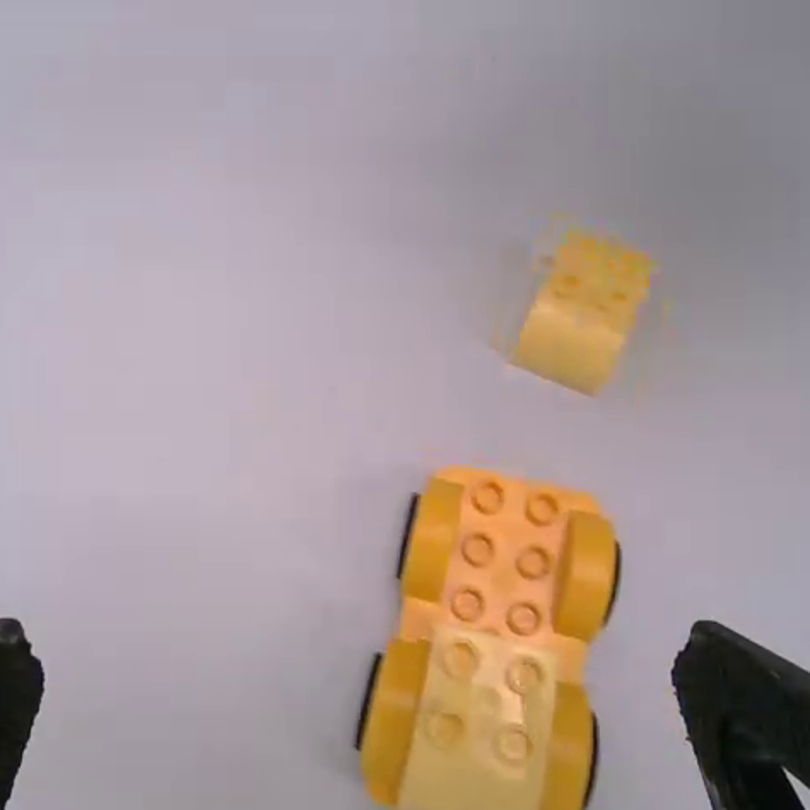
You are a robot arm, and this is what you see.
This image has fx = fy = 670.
Question: For a 18 millimetres opening, is the small yellow block seen at (580,323) narrow enough? Write 1 for yes and 0 for no.
Answer: 0

Question: How much distance separates the camera from the pale yellow block seen at (477,759)?
Answer: 156 millimetres

Question: Let me know the length of the small yellow block seen at (580,323).
Answer: 49 millimetres

